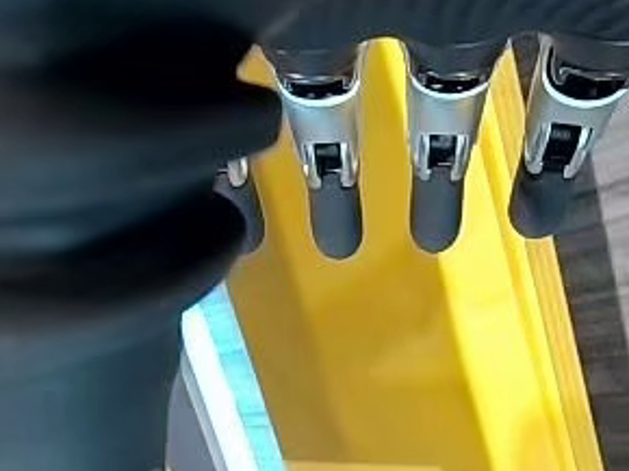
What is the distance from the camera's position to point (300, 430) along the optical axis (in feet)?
2.497

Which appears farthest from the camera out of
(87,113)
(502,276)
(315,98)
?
(502,276)

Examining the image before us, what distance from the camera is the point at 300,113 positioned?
15.5cm

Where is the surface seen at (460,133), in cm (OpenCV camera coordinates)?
(3.4, -2.3, 16.0)

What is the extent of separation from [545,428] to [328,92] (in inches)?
16.64

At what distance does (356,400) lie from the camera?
0.663m

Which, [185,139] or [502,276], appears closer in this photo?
[185,139]

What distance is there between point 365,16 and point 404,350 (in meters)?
0.522

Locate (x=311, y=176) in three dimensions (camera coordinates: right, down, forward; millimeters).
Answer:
(0, -14, 175)

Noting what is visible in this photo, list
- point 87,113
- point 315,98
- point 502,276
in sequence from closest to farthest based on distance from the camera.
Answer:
1. point 87,113
2. point 315,98
3. point 502,276

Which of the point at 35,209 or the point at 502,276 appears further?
the point at 502,276

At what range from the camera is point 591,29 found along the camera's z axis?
98mm

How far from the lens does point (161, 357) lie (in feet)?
0.217

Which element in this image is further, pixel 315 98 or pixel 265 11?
pixel 315 98

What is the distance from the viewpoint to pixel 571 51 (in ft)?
0.367

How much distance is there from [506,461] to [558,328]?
0.403 ft

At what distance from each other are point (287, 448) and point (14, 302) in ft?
2.558

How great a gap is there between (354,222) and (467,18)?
0.099 metres

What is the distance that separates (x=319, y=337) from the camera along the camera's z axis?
2.247 ft

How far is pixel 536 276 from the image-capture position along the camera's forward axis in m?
0.490

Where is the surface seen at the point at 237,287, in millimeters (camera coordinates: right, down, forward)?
(-85, 60, 786)

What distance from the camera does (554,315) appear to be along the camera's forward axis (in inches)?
19.58
